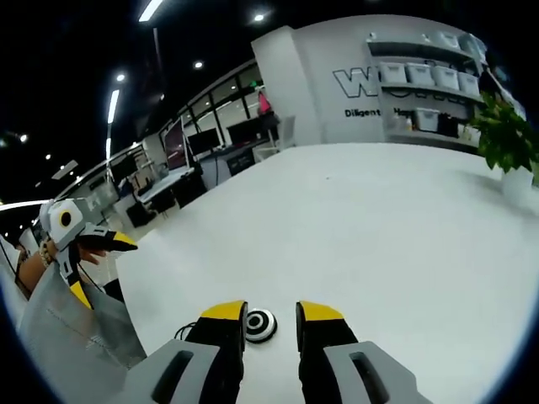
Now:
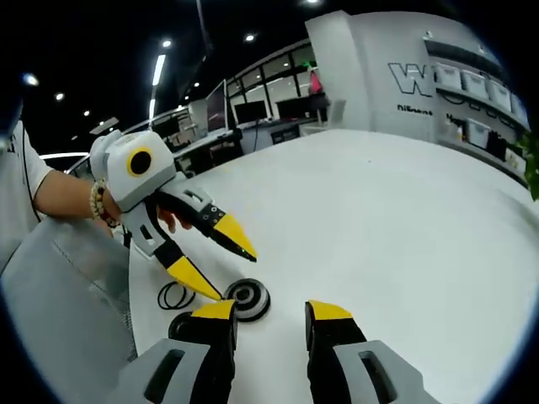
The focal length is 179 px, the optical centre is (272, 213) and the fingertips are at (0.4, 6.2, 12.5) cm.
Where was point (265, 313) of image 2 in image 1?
[273, 333]
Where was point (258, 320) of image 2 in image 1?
[268, 341]
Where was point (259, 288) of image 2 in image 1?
[267, 314]
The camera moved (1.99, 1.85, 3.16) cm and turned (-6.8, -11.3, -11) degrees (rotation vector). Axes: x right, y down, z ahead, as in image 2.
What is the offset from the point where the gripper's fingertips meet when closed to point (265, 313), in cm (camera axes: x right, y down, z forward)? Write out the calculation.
In image 1: (273, 333)
Lens distortion: too large to triangulate
Depth ~ 14.5 cm
Right of the camera ~ -0.6 cm
Down from the camera ~ 9.1 cm
From the fingertips = (right, down, depth) - fingertips = (-0.6, 9.1, 14.5) - (0.4, 6.2, 12.5) = (-1.0, 2.9, 2.0) cm
Between the fingers? no
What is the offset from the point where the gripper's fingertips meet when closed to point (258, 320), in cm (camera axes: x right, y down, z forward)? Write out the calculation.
In image 1: (268, 341)
Lens distortion: too large to triangulate
Depth ~ 13.9 cm
Right of the camera ~ -1.2 cm
Down from the camera ~ 9.6 cm
From the fingertips = (right, down, depth) - fingertips = (-1.2, 9.6, 13.9) - (0.4, 6.2, 12.5) = (-1.6, 3.4, 1.4) cm
Between the fingers? no
